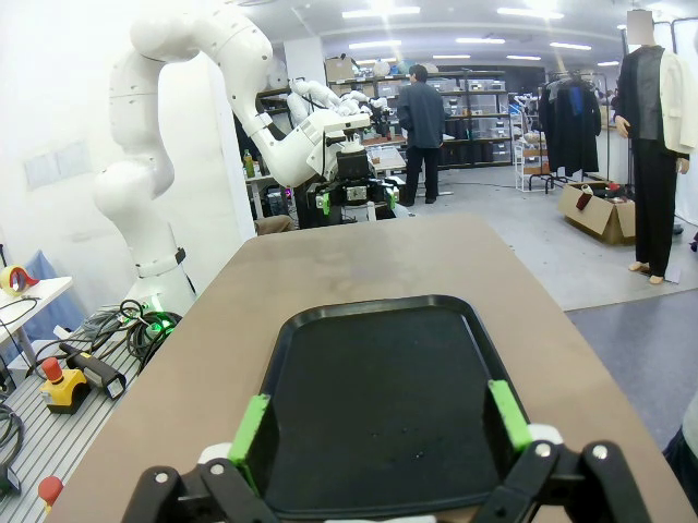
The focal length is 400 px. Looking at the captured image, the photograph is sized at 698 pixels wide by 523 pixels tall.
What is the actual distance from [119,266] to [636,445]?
95.89 inches

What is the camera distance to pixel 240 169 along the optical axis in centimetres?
200.5

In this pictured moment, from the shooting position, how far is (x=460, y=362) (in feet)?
1.339

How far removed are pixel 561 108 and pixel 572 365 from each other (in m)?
4.187

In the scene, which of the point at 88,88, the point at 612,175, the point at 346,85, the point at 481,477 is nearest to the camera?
the point at 481,477

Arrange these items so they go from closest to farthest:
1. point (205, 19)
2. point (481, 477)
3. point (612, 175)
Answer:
point (481, 477)
point (205, 19)
point (612, 175)

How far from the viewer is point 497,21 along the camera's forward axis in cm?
487.9

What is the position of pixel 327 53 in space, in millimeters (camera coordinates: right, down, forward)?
(-212, -3467, 5609)

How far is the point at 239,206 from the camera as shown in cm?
194.3

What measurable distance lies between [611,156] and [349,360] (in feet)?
14.666

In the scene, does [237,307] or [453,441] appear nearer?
[453,441]

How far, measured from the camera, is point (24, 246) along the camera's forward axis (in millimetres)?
2072

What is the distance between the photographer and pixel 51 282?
3.369 ft

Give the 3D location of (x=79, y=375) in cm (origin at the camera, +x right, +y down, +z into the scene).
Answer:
(-51.1, 19.8, 64.2)

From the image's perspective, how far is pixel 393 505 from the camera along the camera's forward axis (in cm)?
26.3

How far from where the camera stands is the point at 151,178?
2.540ft

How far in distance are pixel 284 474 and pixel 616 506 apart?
0.936 feet

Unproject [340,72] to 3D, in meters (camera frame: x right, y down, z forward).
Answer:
(-0.006, -3.158, 5.688)

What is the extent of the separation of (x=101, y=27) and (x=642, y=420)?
3.158 metres

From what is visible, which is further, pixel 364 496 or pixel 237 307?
pixel 237 307

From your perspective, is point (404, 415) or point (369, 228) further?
point (369, 228)

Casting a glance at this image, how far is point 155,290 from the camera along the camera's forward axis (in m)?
0.832

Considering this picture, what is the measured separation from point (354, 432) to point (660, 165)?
2373mm
